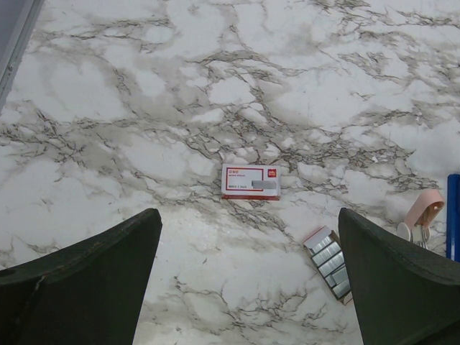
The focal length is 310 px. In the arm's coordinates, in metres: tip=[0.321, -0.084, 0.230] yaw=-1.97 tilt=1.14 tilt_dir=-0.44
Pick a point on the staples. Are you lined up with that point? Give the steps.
Staples: at (332, 256)
Where the gripper would land if it went straight down: (238, 242)
Error right in the image ≈ 0.107 m
Error up in the image ≈ -0.015 m
Image right, in the arm's axes = (cos(yaw), sin(yaw)) = (cos(-1.97), sin(-1.97)) = (-0.389, -0.921)
Image up, in the arm's axes = (-sin(yaw), cos(yaw)) = (0.921, -0.389)
Move = error right · image right + error up · image up = 0.107 · (-0.389, -0.921) + (-0.015) · (0.921, -0.389) = (-0.055, -0.093) m
Target = tip + move = (0.321, -0.084) + (-0.055, -0.093) = (0.266, -0.177) m
Length of the move = √((-0.055)² + (-0.093)²) = 0.108 m
Lined up (within 0.02 m)? 0.108 ≥ 0.02, so no
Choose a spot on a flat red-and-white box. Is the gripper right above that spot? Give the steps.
Flat red-and-white box: at (251, 182)
Where the gripper would land if it went straight down: (238, 242)
Error right in the image ≈ 0.013 m
Error up in the image ≈ 0.067 m
Image right, in the arm's axes = (cos(yaw), sin(yaw)) = (cos(-1.97), sin(-1.97)) = (-0.389, -0.921)
Image up, in the arm's axes = (-sin(yaw), cos(yaw)) = (0.921, -0.389)
Move = error right · image right + error up · image up = 0.013 · (-0.389, -0.921) + 0.067 · (0.921, -0.389) = (0.057, -0.038) m
Target = tip + move = (0.321, -0.084) + (0.057, -0.038) = (0.378, -0.122) m
Length of the move = √(0.057² + (-0.038)²) = 0.069 m
Lined up (within 0.02 m)? 0.069 ≥ 0.02, so no
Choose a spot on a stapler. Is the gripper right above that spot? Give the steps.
Stapler: at (454, 216)
Where the gripper would land if it went straight down: (238, 242)
Error right in the image ≈ 0.261 m
Error up in the image ≈ 0.030 m
Image right, in the arm's axes = (cos(yaw), sin(yaw)) = (cos(-1.97), sin(-1.97)) = (-0.389, -0.921)
Image up, in the arm's axes = (-sin(yaw), cos(yaw)) = (0.921, -0.389)
Move = error right · image right + error up · image up = 0.261 · (-0.389, -0.921) + 0.030 · (0.921, -0.389) = (-0.074, -0.252) m
Target = tip + move = (0.321, -0.084) + (-0.074, -0.252) = (0.247, -0.336) m
Length of the move = √((-0.074)² + (-0.252)²) = 0.263 m
Lined up (within 0.02 m)? 0.263 ≥ 0.02, so no
